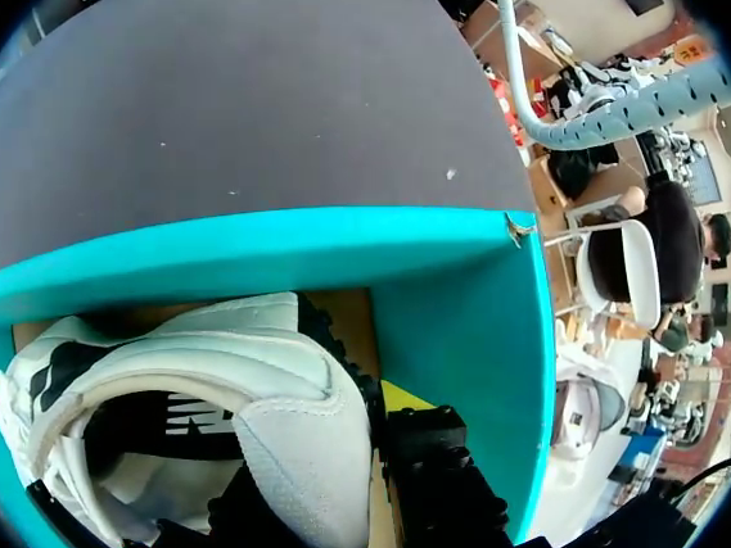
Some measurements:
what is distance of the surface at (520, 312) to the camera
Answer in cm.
7.1 centimetres

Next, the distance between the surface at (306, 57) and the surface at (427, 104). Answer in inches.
5.3 inches

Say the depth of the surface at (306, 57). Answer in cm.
20.3 centimetres

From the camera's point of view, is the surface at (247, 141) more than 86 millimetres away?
yes

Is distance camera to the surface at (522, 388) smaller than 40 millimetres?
no

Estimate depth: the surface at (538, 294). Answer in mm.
65 millimetres

